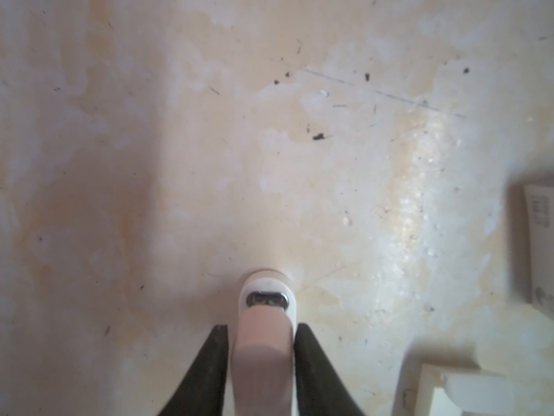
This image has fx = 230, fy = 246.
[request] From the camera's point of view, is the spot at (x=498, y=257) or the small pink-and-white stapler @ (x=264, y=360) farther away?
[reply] the spot at (x=498, y=257)
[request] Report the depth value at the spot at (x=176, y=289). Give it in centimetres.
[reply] 11.9 centimetres
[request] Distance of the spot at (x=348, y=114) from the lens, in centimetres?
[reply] 10.2 centimetres
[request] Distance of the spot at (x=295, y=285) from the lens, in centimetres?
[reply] 11.7 centimetres
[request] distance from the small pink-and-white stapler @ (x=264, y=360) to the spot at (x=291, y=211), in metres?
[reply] 0.057 metres
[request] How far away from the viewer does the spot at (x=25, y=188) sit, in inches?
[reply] 4.3 inches
